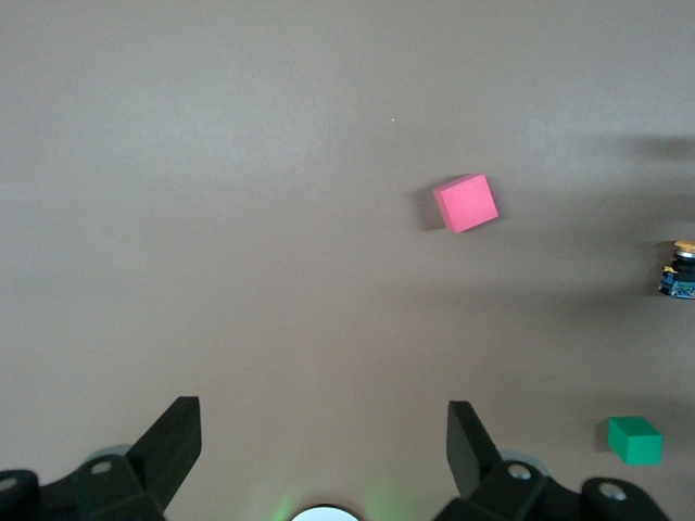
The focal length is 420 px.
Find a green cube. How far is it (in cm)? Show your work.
Position in the image: (634, 441)
Edges: (634, 416), (634, 465)
Span in the image = 465 − 416 = 49 px
True span ≈ 7.2 cm
Depth = focal length × true span / span in the image = 420 × 7.2 / 49 = 61.7 cm
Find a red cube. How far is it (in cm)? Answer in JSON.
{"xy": [468, 204], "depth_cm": 54.3}
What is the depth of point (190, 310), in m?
0.646
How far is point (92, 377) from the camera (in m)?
0.675
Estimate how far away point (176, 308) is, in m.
0.646
